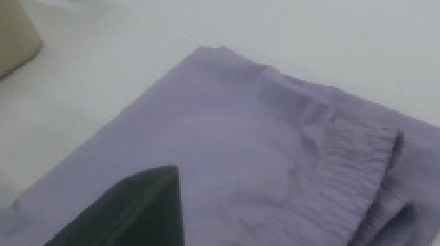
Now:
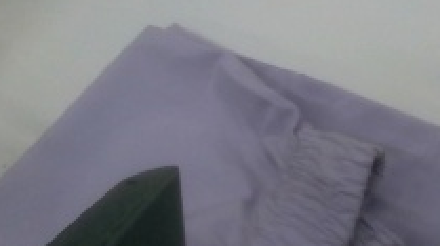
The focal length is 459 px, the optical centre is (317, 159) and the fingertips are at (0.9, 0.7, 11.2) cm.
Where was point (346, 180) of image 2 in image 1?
[375, 151]
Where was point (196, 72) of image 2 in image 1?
[242, 81]
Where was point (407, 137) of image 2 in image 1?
[417, 135]
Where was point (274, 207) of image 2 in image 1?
[313, 175]
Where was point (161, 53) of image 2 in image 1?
[211, 66]
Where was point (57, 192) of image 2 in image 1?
[116, 170]
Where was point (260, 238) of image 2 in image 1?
[302, 194]
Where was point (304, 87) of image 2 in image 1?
[334, 97]
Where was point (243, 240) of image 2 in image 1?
[289, 195]
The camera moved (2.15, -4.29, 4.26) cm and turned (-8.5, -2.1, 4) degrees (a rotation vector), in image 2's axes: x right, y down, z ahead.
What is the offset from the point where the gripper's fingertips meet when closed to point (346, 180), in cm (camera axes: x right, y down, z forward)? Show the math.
In image 1: (375, 151)
Lens distortion: small
Corrected for the turn = (375, 151) rotated by (8.5, 2.1, -4) degrees = (390, 77)
Parallax in y = 77 - 180 = -103 px
Pixels from centre = 77 - 159 = -82 px
Depth = (focal length * move down - pixels from centre * move ahead) / parallax = (459 * (-4.29) - (-82) * 4.26) / (-103) = (-1969.11 - (-349.32)) / (-103) = -1619.79 / (-103) = 15.7 cm
Right of the camera = (x - centre x) * depth / focal length = (346 - 317) * 15.7 / 459 = 1.0 cm
Down from the camera = (y - centre y) * depth / focal length = (180 - 159) * 15.7 / 459 = 0.7 cm
Offset = (right, down, depth) - fingertips = (1.0, 0.7, 15.7) - (0.9, 0.7, 11.2) = (0.1, 0.0, 4.5) cm
Would the fingertips close on that exact spot? no
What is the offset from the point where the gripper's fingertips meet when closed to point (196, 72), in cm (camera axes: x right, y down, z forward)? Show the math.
In image 1: (242, 81)
Lens distortion: small
Corrected for the turn = (242, 81) rotated by (8.5, 2.1, -4) degrees = (249, 14)
Parallax in y = 14 - 72 = -58 px
Pixels from centre = 14 - 159 = -145 px
Depth = (focal length * move down - pixels from centre * move ahead) / parallax = (459 * (-4.29) - (-145) * 4.26) / (-58) = (-1969.11 - (-617.7)) / (-58) = -1351.41 / (-58) = 23.3 cm
Right of the camera = (x - centre x) * depth / focal length = (196 - 317) * 23.3 / 459 = -6.1 cm
Down from the camera = (y - centre y) * depth / focal length = (72 - 159) * 23.3 / 459 = -4.4 cm
Offset = (right, down, depth) - fingertips = (-6.1, -4.4, 23.3) - (0.9, 0.7, 11.2) = (-7.0, -5.1, 12.1) cm
Would the fingertips close on that exact spot? no
